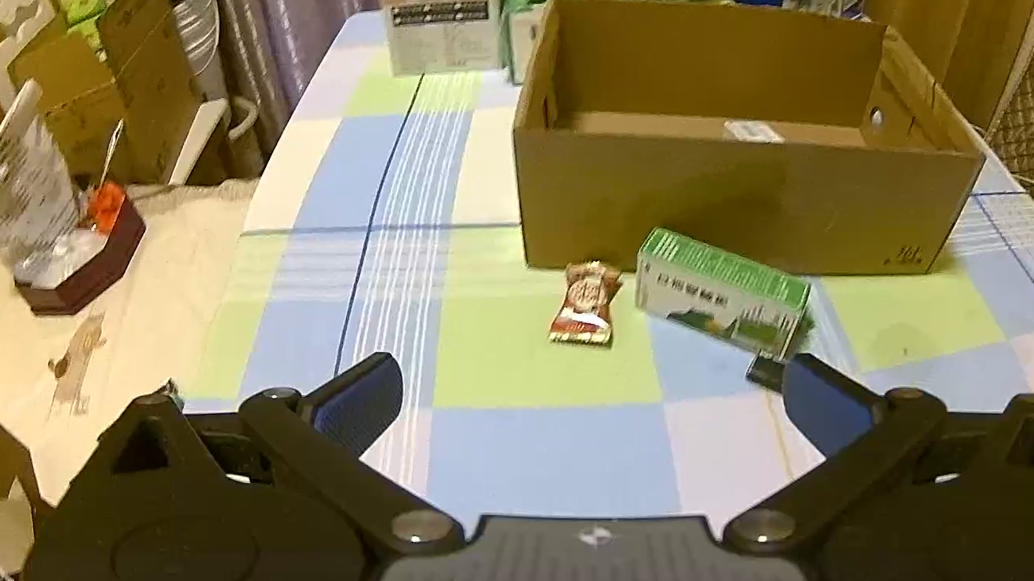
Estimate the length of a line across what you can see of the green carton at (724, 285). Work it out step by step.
Physical size ≈ 5.9 cm
Opposite edges: (708, 333), (736, 254)
Size in the image = sqrt((736 - 708)^2 + (333 - 254)^2) = 84 px
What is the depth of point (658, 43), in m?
0.54
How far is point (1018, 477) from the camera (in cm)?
5.7
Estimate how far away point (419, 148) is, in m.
0.56
